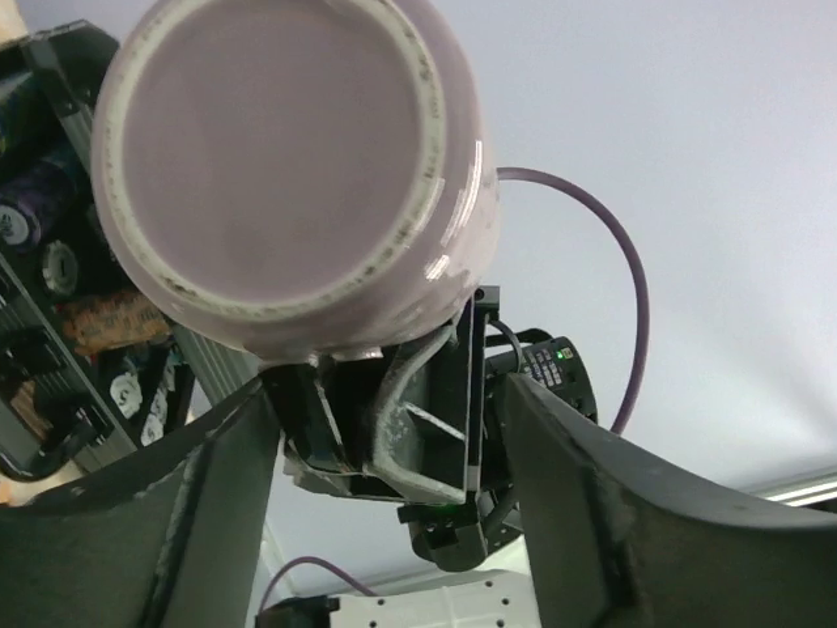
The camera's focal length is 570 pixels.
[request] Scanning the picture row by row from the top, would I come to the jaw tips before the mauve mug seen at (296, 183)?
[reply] No.
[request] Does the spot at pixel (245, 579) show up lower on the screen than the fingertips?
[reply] Yes.
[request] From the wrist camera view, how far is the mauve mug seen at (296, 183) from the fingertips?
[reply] Approx. 0.06 metres.
